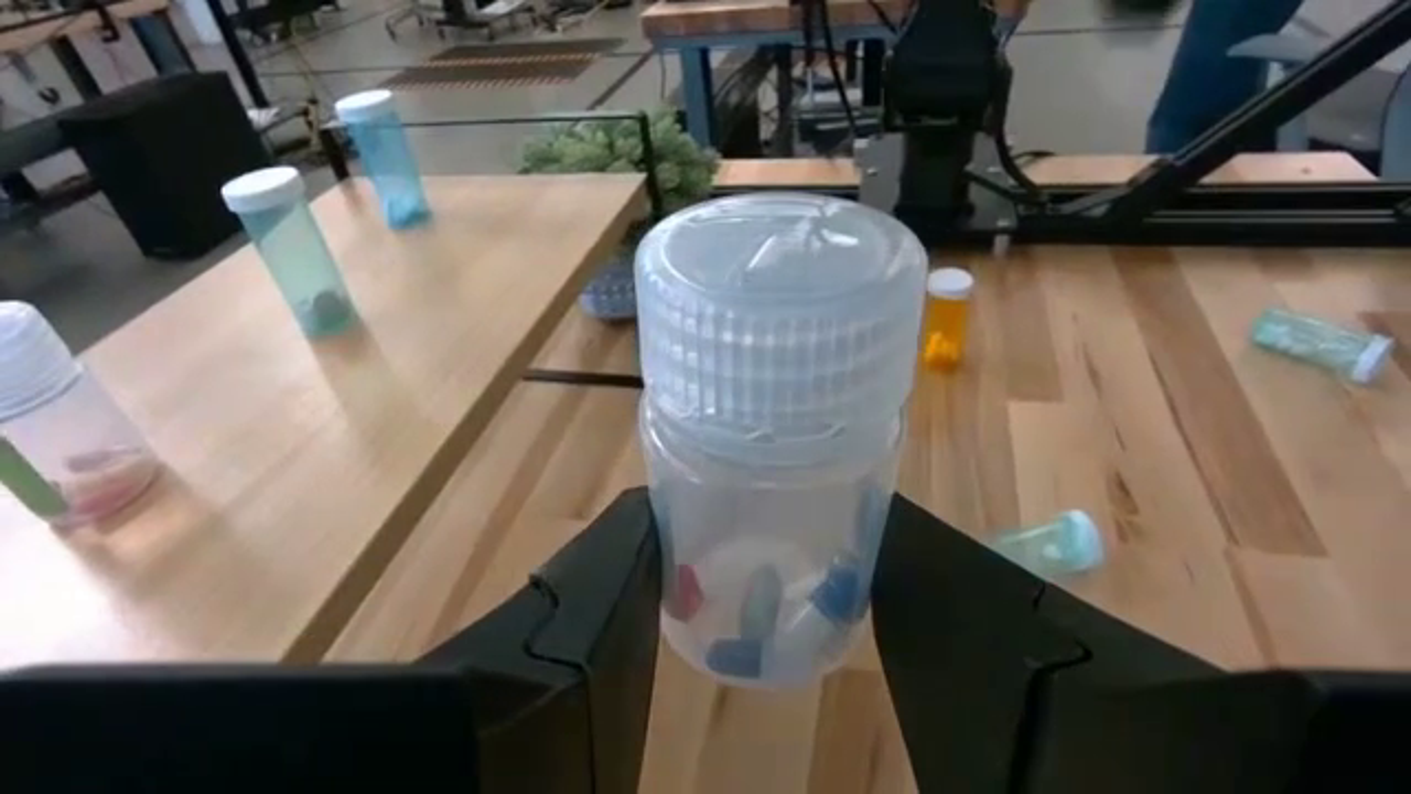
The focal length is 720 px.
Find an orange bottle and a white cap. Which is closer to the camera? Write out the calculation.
Orange bottle: pixel (949, 283), depth ~ 42.9 cm
White cap: pixel (267, 188), depth ~ 26.0 cm
Depths: 26.0 < 42.9
Closer to the camera: white cap
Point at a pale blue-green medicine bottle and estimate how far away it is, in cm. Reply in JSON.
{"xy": [1319, 342], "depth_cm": 41.8}
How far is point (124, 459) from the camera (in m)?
0.219
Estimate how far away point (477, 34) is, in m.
4.993
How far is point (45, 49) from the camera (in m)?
3.156
